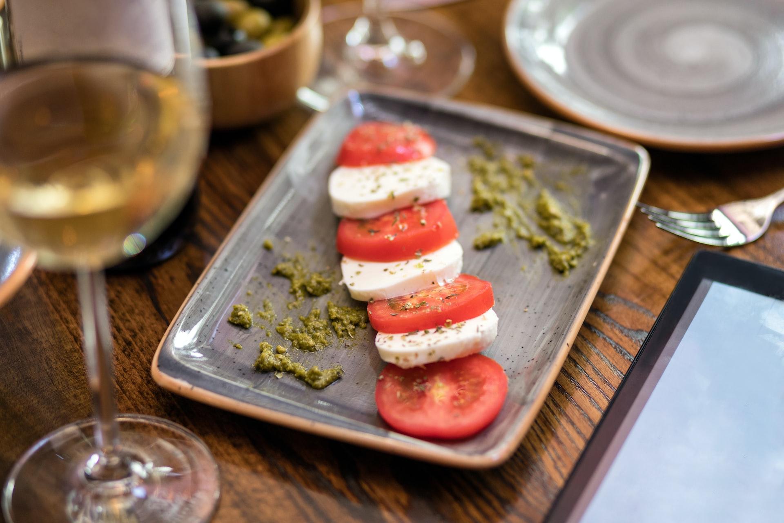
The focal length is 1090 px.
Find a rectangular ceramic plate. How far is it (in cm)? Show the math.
Location: (313, 233)
Edges: (152, 370), (642, 182)
Apparent span = √((642 - 152)² + (370 - 182)²) = 525 px
Physical span ≈ 26.0 cm
Distance from the camera = focal length × physical span / apparent span = 1090 × 26.0 / 525 = 54.0 cm
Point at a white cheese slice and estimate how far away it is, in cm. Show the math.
Location: (387, 186)
Edges: (329, 196), (450, 175)
Apparent span = √((450 - 329)² + (196 - 175)²) = 123 px
Physical span ≈ 6.5 cm
Distance from the camera = focal length × physical span / apparent span = 1090 × 6.5 / 123 = 57.6 cm
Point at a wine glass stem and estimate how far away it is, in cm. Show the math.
Location: (99, 376)
Edges: (90, 271), (109, 479)
Apparent span = √((109 - 90)² + (479 - 271)²) = 209 px
Physical span ≈ 8.2 cm
Distance from the camera = focal length × physical span / apparent span = 1090 × 8.2 / 209 = 42.8 cm
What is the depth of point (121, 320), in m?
0.533
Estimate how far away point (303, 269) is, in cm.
55.5
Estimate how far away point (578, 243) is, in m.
0.565
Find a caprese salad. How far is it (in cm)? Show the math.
Location: (415, 284)
Edges: (371, 124), (458, 436)
Apparent span = √((458 - 371)² + (436 - 124)²) = 324 px
Physical span ≈ 15.6 cm
Distance from the camera = focal length × physical span / apparent span = 1090 × 15.6 / 324 = 52.5 cm
